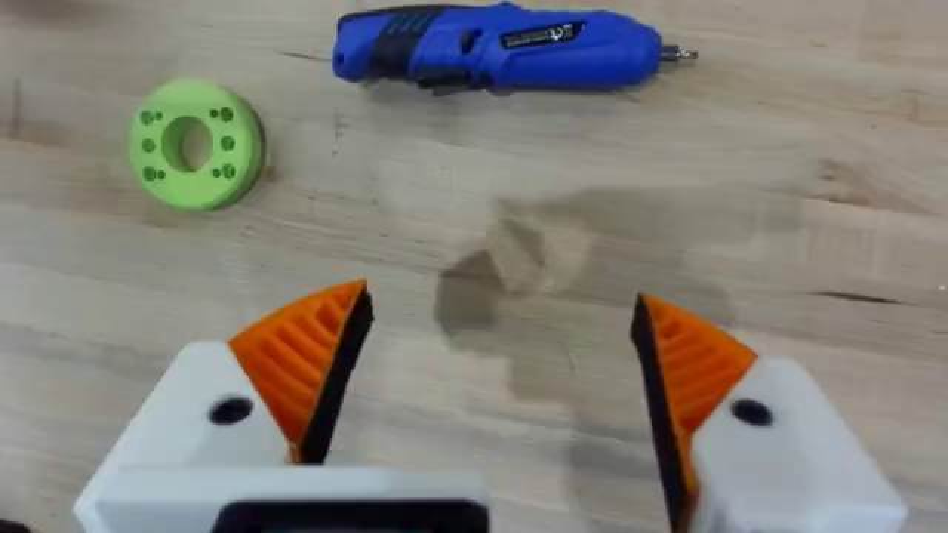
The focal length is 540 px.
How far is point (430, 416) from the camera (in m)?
0.383
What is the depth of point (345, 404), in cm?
38.9
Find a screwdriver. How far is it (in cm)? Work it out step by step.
Pixel: (496, 48)
Edge pixels: (334, 48), (677, 48)
Size in the image = 677 - 334 = 343 px
Physical size ≈ 21.8 cm
Depth = focal length × physical size / size in the image = 540 × 21.8 / 343 = 34.3 cm
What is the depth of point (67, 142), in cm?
40.1
